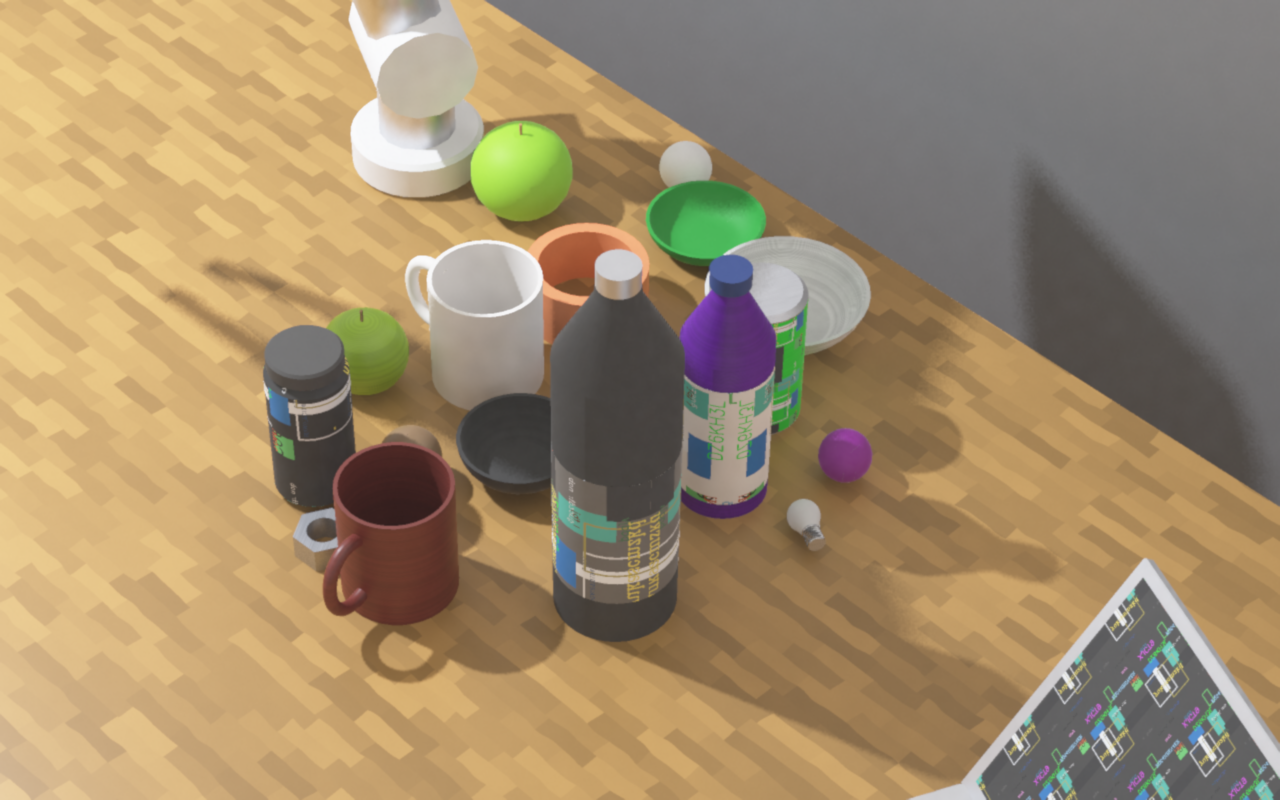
I'd like the distance from the camera to the bottle at (616, 459).
=> roughly 1.87 m
Is the ball at (845, 455) out past 1.1 m from the camera?
=> yes
Report the depth value at the bowl at (703, 220).
=> roughly 2.31 m
Next, the distance between the bottle at (616, 459) and the nut at (314, 531).
=> roughly 0.29 m
Would you say the nut at (314, 531) lies more than 0.9 m from where the camera is?
=> yes
Which has the lower depth value, the spot at pixel (1084, 709) or the spot at pixel (874, 179)?
=> the spot at pixel (1084, 709)
How far is the bowl at (703, 220) located from the ball at (845, 455)?
=> roughly 0.31 m
